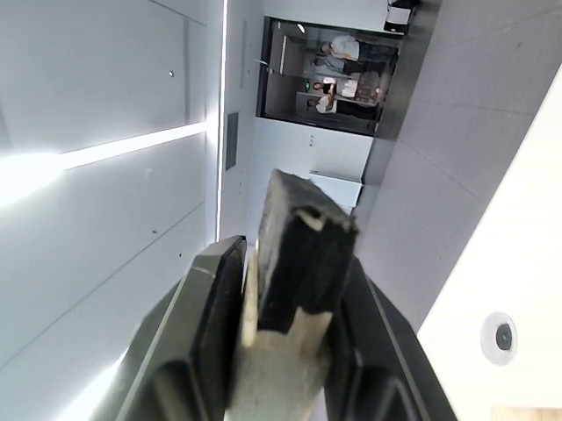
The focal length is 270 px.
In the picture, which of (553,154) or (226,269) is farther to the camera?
(553,154)

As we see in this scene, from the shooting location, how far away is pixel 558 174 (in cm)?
27.4

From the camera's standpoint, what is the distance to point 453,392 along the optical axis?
35.4 centimetres

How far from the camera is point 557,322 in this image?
0.774 ft

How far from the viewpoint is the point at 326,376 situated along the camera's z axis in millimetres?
65

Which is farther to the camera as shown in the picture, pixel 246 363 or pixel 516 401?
pixel 516 401

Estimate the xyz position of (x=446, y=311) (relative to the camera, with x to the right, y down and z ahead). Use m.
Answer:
(0.262, 0.135, 0.419)

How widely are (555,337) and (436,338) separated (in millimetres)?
212

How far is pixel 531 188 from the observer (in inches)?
12.19

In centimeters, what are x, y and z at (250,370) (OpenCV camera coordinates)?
(-0.7, 3.5, 6.4)

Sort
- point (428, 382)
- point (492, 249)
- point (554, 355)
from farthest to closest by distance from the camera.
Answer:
point (492, 249) → point (554, 355) → point (428, 382)

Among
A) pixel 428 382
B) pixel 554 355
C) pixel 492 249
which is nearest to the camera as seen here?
pixel 428 382

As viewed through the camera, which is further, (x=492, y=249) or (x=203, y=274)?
(x=492, y=249)

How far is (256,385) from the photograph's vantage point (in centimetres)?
6.5

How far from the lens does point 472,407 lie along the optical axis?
0.313m

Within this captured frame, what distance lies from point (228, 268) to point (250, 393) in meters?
0.031

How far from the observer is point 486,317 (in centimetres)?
32.9

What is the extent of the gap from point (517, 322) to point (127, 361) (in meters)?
0.372

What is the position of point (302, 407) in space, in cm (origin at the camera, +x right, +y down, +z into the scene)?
(0.6, 4.6, 6.8)

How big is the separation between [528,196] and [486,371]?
0.689ft

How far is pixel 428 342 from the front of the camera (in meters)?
0.448

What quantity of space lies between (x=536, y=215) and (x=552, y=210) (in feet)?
0.072

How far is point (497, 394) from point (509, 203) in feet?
0.735
